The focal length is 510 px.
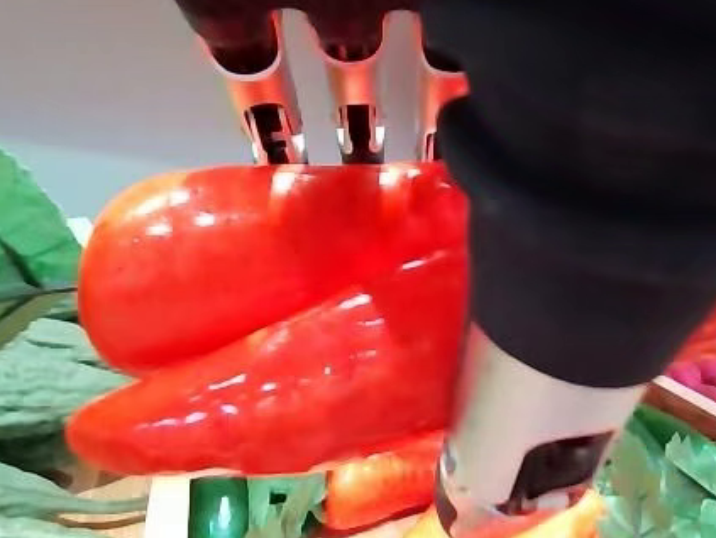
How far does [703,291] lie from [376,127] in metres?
0.11

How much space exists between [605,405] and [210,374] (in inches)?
2.49

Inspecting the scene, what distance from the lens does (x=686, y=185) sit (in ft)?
0.16

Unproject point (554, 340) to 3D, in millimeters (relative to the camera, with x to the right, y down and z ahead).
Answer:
(26, 9, 64)

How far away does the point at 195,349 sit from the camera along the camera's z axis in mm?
93

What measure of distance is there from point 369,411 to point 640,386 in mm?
43

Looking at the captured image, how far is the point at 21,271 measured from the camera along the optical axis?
5.04 inches

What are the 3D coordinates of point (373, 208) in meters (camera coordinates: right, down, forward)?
(0.003, -0.011, 0.093)

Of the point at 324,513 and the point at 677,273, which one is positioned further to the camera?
the point at 324,513

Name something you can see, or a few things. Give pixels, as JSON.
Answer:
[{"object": "orange-red carrot", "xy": [385, 486]}]

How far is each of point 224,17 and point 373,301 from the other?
0.05 meters

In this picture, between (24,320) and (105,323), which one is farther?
(24,320)

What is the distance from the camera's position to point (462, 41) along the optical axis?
5.4 centimetres

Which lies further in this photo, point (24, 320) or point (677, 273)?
point (24, 320)

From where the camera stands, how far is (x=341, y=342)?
87 millimetres

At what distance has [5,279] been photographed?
0.13 m

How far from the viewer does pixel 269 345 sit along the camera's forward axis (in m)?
0.09

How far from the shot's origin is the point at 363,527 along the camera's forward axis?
0.29 meters
